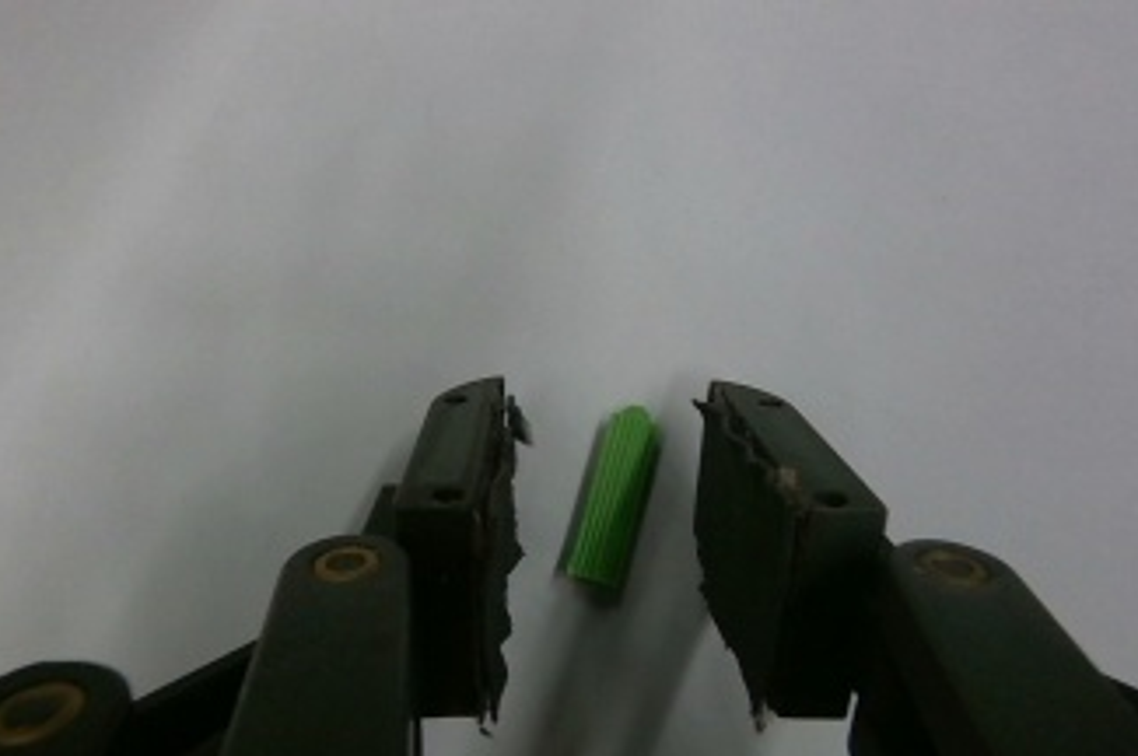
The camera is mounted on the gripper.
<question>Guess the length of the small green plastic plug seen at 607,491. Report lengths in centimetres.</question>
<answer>Approx. 2.6 centimetres</answer>
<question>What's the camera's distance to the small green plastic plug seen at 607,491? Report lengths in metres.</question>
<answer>Approx. 0.106 metres</answer>
